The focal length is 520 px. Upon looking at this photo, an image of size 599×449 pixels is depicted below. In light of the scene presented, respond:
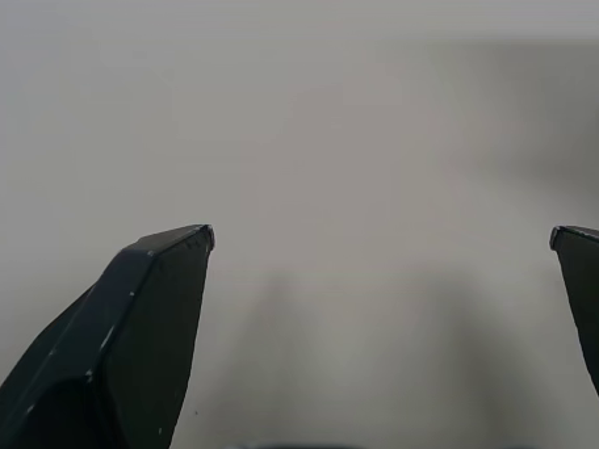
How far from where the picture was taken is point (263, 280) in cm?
13.9

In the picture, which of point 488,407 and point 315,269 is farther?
point 315,269

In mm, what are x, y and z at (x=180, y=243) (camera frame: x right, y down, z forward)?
(-19, 3, 86)

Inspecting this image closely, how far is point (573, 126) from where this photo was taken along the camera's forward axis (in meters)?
0.185

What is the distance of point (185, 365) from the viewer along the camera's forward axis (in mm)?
89

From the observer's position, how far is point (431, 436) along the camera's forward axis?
4.22 inches

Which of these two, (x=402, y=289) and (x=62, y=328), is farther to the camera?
(x=402, y=289)

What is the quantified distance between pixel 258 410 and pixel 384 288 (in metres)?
0.044

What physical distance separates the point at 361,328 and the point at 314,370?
16mm

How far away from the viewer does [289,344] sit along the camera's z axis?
127 millimetres

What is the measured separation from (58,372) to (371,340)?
79 mm

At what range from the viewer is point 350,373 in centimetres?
12.0

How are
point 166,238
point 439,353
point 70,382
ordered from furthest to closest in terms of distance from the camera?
point 439,353, point 166,238, point 70,382

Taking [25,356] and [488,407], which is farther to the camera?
[488,407]

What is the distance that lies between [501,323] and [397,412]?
3.4cm

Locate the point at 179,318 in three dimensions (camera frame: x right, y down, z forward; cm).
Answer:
(-1.9, 1.5, 8.5)

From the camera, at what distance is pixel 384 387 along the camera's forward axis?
0.384 ft

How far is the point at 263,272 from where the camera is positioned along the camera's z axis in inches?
5.55

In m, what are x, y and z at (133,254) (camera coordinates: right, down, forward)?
(-0.024, 0.004, 0.078)

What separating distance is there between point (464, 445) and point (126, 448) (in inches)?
2.69

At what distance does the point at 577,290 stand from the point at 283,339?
6.8cm

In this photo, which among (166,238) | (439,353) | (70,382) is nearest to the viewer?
(70,382)

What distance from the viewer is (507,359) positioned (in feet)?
0.379
